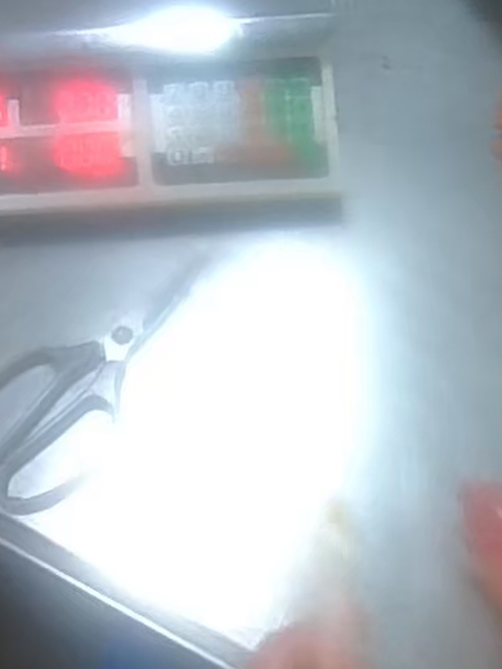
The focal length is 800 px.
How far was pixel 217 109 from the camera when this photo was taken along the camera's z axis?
0.550 m

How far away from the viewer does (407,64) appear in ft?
2.133

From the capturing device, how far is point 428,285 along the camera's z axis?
58.6 cm

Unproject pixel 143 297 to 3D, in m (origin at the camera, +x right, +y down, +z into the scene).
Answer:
(-0.075, -0.026, 0.558)

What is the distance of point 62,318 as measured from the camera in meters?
0.556

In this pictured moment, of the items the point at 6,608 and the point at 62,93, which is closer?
the point at 62,93

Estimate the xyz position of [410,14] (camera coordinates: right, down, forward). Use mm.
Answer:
(139, -280, 682)

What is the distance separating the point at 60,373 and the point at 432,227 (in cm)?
28.7

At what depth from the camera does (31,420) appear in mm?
518

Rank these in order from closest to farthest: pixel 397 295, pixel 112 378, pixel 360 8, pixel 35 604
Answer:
pixel 112 378, pixel 397 295, pixel 360 8, pixel 35 604

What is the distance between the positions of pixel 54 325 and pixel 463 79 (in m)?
0.382

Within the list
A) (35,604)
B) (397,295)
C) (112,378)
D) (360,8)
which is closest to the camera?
(112,378)

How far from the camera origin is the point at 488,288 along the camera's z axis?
58.1 centimetres

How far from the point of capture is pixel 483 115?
24.53 inches

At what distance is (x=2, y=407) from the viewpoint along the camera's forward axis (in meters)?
0.522

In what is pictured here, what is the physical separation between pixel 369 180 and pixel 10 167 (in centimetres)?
26.1

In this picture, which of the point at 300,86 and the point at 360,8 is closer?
the point at 300,86

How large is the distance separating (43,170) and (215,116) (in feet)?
0.411

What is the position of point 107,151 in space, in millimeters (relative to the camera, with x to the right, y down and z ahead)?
(-100, -128, 551)

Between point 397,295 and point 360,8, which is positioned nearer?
point 397,295

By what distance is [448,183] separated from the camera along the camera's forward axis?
0.599 m

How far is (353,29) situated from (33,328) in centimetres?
36.5

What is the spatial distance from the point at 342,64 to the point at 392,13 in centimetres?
8.6
